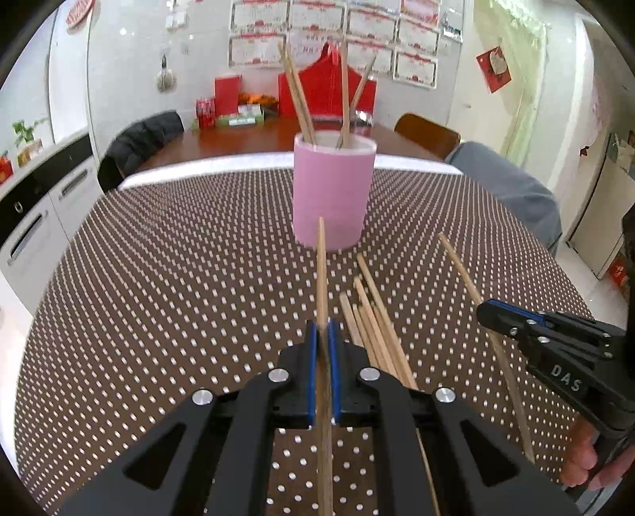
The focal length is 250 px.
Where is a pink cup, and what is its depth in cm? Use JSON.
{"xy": [331, 180], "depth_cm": 20.8}
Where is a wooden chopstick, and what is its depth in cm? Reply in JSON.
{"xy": [322, 378], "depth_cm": 11.3}
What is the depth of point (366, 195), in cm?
24.3
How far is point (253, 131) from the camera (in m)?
0.65
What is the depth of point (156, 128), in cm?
62.1
